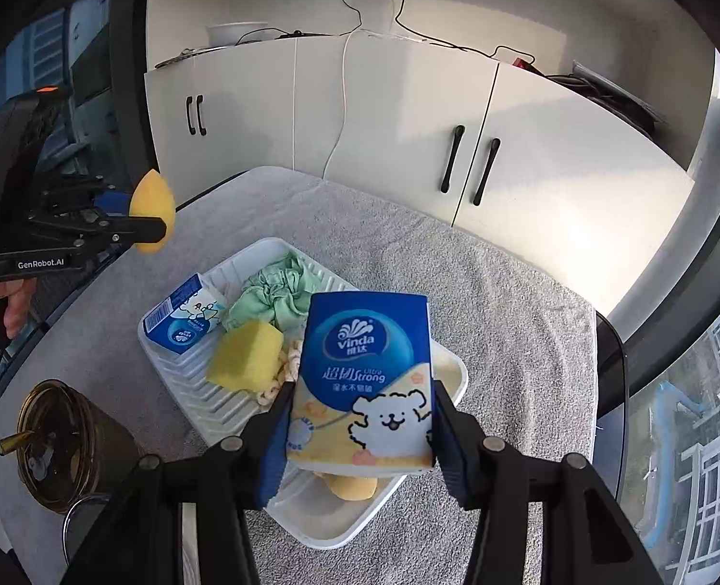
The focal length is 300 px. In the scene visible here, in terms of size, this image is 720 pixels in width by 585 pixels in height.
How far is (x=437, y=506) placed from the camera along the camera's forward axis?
0.18m

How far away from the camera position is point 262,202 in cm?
45.3

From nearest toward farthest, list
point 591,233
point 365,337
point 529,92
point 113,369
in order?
point 365,337
point 113,369
point 529,92
point 591,233

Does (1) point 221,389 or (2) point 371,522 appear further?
(1) point 221,389

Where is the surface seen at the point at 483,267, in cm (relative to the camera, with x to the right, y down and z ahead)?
(17.3, -3.8, 38.7)

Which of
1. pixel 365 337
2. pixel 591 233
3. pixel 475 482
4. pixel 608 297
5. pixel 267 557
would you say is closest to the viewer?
pixel 475 482

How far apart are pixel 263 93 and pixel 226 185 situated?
0.25 m

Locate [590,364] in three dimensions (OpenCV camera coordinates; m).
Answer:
(0.301, 0.088, 0.288)

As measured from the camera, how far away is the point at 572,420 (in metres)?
0.23

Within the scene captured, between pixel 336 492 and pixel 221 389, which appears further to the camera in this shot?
pixel 221 389

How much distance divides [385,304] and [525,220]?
1.482 ft

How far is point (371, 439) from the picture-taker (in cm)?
8.8

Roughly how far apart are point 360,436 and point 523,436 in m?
0.22

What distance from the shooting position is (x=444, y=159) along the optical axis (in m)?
0.46

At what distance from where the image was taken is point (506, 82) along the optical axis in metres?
0.32

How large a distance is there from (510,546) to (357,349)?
0.08 metres

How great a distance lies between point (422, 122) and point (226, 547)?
21.47 inches

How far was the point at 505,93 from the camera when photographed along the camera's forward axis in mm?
336

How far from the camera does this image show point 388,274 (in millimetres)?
355

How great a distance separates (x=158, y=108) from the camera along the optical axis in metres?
0.71

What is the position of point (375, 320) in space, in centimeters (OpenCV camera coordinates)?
(0.6, 1.1, 11.7)

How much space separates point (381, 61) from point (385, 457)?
55.0 centimetres

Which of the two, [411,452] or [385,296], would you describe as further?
[385,296]
